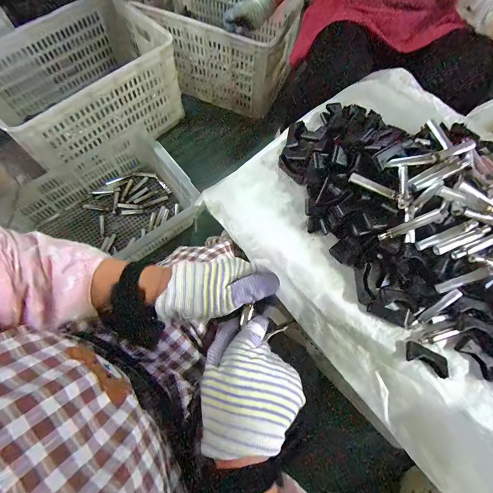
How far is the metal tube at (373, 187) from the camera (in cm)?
42.9
